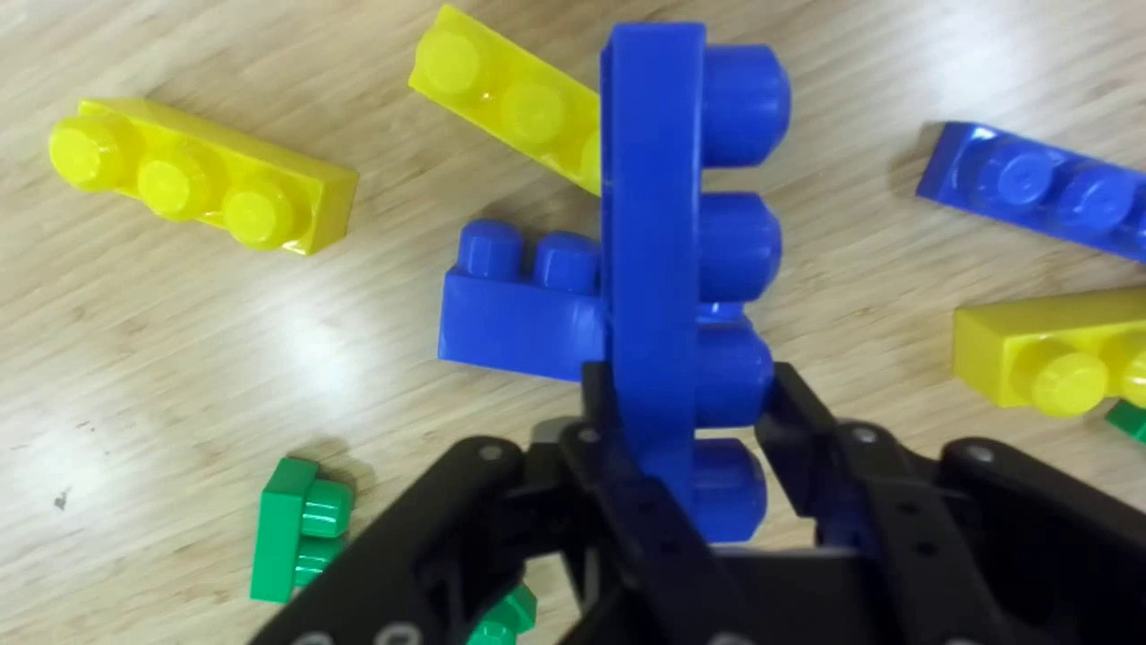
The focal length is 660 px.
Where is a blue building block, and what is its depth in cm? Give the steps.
Position in the image: (1000, 176)
Opposite edges: (1030, 229), (1054, 147)
Size in the image = √((1054 - 1030)² + (229 - 147)²) = 85 px
Physical size ≈ 3.0 cm
Depth = focal length · physical size / size in the image = 660 · 3.0 / 85 = 23.3 cm
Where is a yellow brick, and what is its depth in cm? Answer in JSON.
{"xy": [132, 149], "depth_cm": 23.5}
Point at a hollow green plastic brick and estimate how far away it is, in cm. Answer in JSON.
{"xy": [304, 504], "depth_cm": 30.6}
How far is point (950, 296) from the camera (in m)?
0.290
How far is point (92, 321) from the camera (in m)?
0.308
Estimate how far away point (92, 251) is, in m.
0.297
